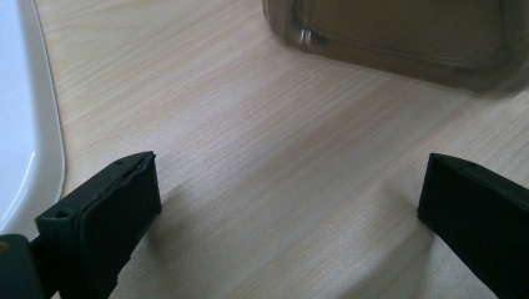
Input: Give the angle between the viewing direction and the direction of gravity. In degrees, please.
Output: 26
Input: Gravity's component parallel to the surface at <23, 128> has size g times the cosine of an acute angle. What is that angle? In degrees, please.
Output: 86
